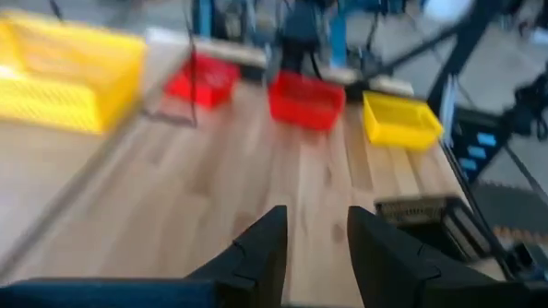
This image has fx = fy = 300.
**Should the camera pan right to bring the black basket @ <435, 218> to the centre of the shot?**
yes

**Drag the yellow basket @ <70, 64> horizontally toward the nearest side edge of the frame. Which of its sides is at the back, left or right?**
right

